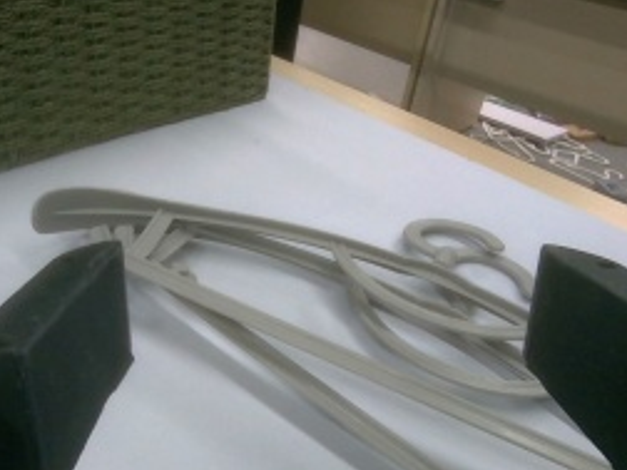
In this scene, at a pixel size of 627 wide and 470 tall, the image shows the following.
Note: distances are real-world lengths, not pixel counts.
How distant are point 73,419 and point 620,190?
7.158 feet

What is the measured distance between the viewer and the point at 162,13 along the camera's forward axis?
1.331ft

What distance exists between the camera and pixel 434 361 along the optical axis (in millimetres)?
267

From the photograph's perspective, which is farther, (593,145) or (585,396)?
(593,145)

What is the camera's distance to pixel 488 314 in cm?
31.2

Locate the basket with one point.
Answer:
(1,73)

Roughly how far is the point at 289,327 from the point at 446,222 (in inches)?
6.89

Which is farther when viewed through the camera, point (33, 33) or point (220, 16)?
point (220, 16)

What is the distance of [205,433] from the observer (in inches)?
8.93

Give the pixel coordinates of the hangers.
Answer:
[312, 297]

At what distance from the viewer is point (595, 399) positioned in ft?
0.28

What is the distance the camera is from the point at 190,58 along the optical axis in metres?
0.45

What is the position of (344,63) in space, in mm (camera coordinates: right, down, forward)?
(125, -710, 2245)

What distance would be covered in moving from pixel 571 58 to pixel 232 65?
136.8cm

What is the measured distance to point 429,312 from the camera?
11.60 inches

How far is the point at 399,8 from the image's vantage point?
1.79 m

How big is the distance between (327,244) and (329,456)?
126mm

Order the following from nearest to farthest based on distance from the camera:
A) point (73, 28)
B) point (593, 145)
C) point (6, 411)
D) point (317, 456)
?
point (6, 411) → point (317, 456) → point (73, 28) → point (593, 145)

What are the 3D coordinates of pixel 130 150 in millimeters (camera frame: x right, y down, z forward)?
(-144, -66, 415)
